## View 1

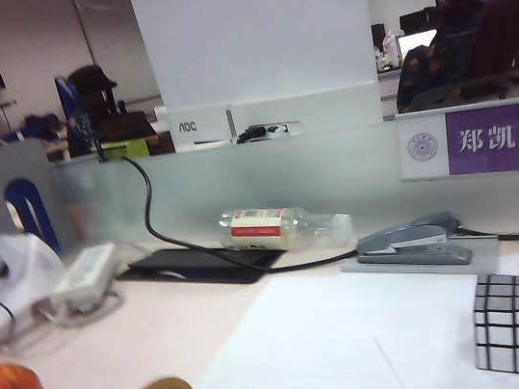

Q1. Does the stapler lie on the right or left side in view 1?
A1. right

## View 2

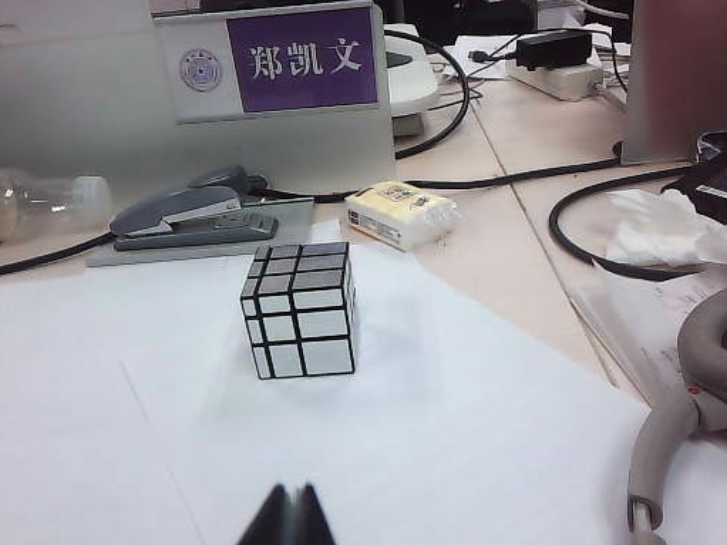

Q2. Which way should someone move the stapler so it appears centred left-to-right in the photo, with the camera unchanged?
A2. right

